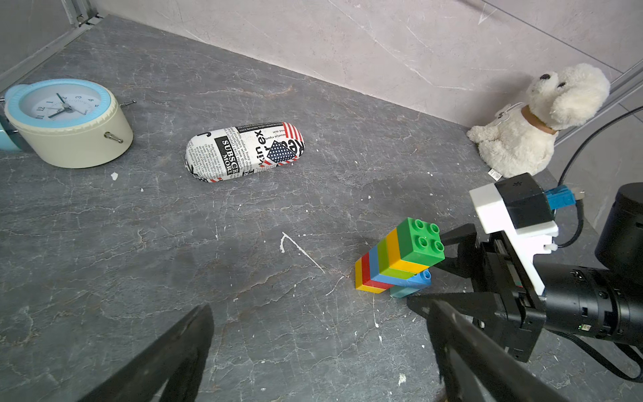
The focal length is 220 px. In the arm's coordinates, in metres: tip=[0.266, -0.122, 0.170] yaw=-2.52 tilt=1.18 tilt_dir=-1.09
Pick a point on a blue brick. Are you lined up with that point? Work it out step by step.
Blue brick: at (415, 280)
Going straight down, the gripper lands at: (268, 357)
Gap right in the image: about 0.139 m
Gap up in the image: about 0.062 m
Image right, in the arm's axes = (cos(yaw), sin(yaw)) = (cos(-2.52), sin(-2.52)) = (-0.813, -0.582)
Image up, in the arm's axes = (-sin(yaw), cos(yaw)) = (0.582, -0.813)
Move = gap right * image right + gap up * image up = 0.139 * (-0.813, -0.582) + 0.062 * (0.582, -0.813) = (-0.077, -0.131) m
Goal = tip + move = (0.266, -0.122) + (-0.077, -0.131) = (0.189, -0.253) m
Distance to move = sqrt((-0.077)^2 + (-0.131)^2) = 0.152 m
Lined up (within 0.02 m)? 0.152 >= 0.02, so no
